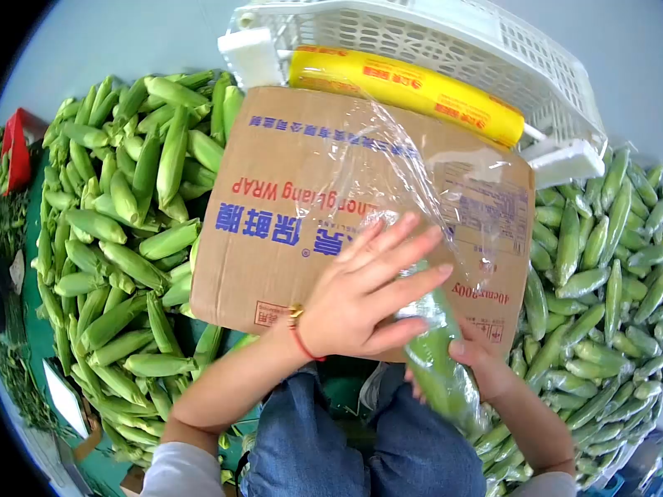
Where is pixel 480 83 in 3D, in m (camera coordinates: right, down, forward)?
(0.269, -0.316, 0.345)

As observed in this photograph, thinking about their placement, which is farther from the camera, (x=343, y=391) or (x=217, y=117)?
(x=343, y=391)

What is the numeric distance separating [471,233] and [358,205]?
16.3 centimetres

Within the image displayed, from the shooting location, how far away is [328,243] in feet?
1.014

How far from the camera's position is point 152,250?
19.18 inches

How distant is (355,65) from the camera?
1.077 feet

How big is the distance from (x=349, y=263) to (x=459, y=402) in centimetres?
17.6

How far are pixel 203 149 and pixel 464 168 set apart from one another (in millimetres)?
518

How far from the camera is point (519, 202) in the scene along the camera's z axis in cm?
32.4

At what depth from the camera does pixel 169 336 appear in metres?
0.497

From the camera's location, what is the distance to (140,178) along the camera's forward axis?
0.423 meters

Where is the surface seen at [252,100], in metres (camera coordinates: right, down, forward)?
(-0.120, -0.212, 0.314)

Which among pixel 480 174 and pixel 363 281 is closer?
pixel 363 281

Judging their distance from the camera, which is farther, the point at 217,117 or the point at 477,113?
the point at 217,117

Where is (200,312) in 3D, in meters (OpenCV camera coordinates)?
(-0.170, 0.080, 0.291)

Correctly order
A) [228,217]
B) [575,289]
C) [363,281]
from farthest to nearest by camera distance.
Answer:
[575,289] > [228,217] > [363,281]

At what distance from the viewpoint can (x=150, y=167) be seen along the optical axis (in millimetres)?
447

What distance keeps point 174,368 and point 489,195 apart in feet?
2.294

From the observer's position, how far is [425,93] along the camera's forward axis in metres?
0.328

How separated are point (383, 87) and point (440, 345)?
0.364 meters

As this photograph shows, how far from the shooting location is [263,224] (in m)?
0.305

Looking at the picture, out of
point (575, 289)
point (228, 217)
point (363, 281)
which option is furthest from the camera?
point (575, 289)

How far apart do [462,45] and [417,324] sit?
427 millimetres
